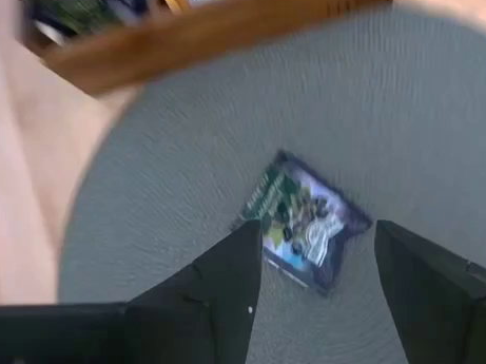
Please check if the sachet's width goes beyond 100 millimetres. No
